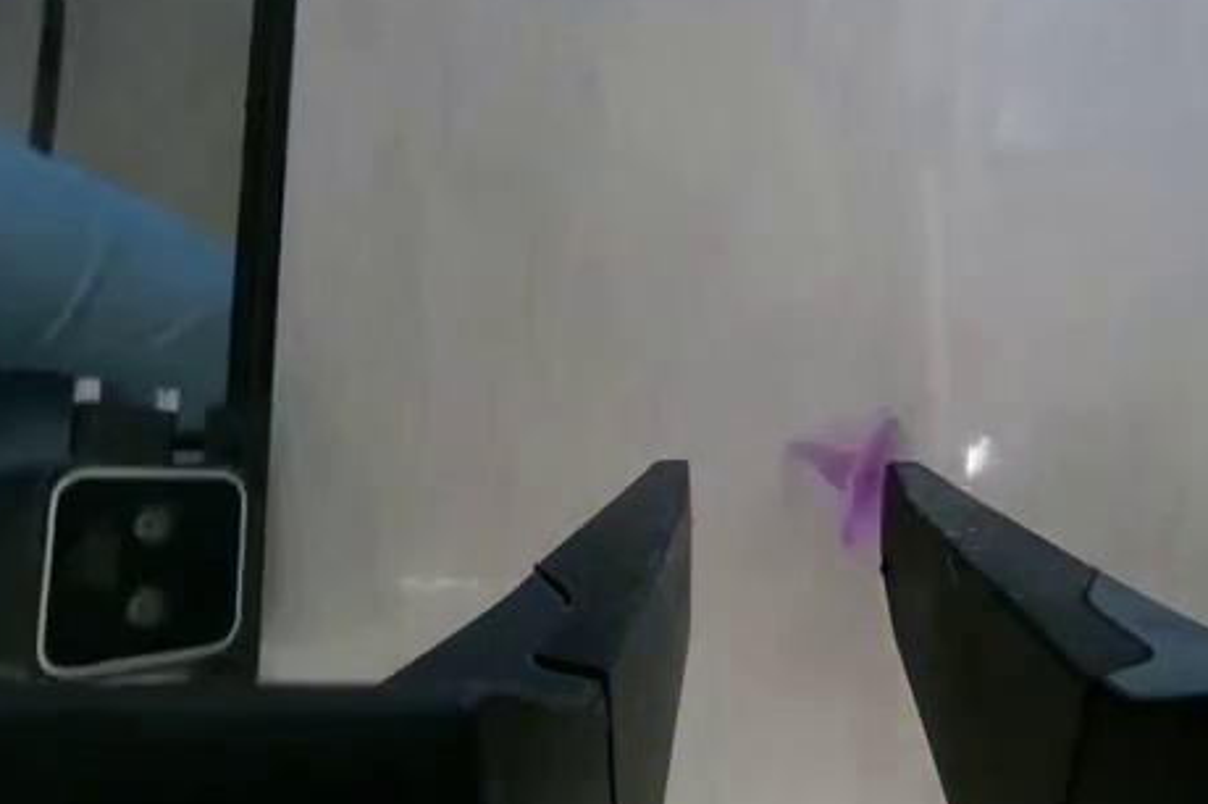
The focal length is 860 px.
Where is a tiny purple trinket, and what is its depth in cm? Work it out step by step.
Position in the image: (854, 476)
Endpoints: (846, 441), (873, 537)
Apparent size = √((873 − 846)² + (537 − 441)²) = 100 px
True size ≈ 1.8 cm
Depth = focal length × true size ÷ apparent size = 860 × 1.8 ÷ 100 = 15.5 cm
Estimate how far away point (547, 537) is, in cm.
18.6
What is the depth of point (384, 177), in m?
0.220
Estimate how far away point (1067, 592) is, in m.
0.073
